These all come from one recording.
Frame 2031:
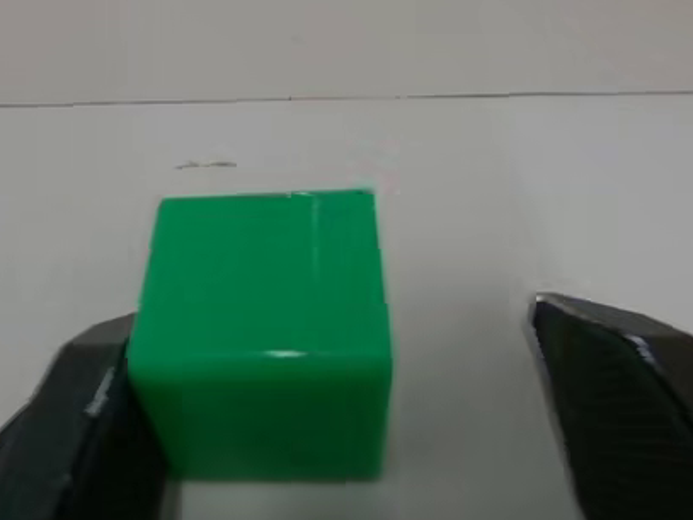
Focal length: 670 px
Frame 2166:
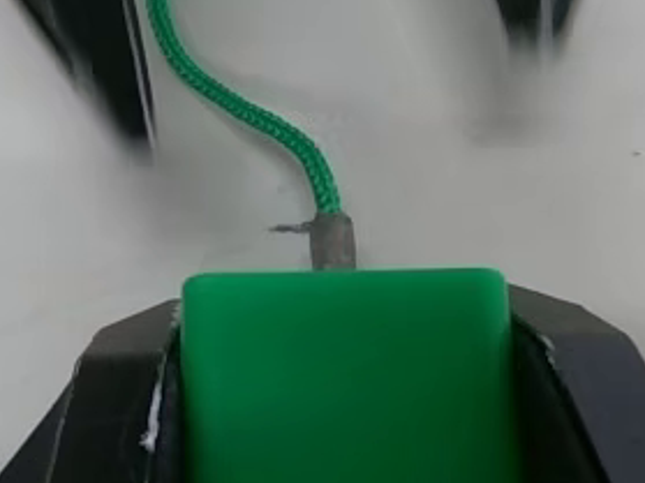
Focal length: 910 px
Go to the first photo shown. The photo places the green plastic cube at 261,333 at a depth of 2.9 inches.
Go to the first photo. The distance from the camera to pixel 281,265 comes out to 3.1 inches.
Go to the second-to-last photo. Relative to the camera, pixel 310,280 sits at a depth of 3.1 inches.
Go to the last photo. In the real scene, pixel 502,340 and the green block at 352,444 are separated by 0.6 inches, point to point.
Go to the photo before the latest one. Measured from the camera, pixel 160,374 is 2.8 inches away.
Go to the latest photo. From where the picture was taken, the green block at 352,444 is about 3.0 inches away.
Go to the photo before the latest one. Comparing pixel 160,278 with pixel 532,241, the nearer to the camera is pixel 160,278.
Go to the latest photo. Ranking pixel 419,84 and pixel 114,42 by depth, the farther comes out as pixel 419,84.
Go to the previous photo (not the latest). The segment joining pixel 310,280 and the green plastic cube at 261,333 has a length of 0.4 inches.
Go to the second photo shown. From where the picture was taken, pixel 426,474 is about 3.0 inches away.
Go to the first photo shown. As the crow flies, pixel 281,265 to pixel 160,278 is 0.6 inches.
